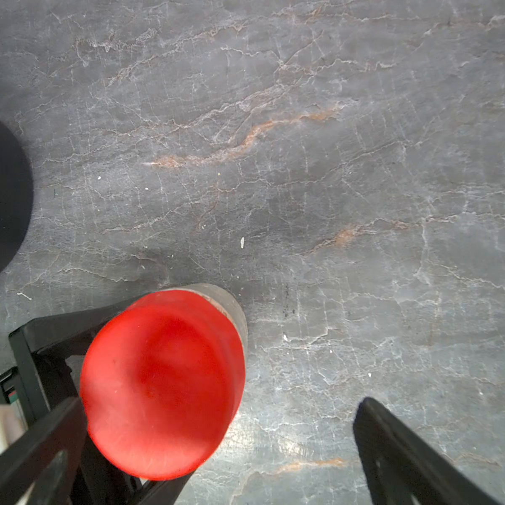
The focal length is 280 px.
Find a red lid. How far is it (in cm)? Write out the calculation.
Location: (163, 377)
Edge pixels: (92, 343), (230, 422)
Size in the image = √((230 - 92)² + (422 - 343)²) = 159 px
Actual size ≈ 6.3 cm
Distance from the camera = focal length × actual size / size in the image = 280 × 6.3 / 159 = 11.1 cm
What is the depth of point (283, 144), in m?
0.25
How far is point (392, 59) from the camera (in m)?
0.24
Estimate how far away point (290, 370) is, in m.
0.23
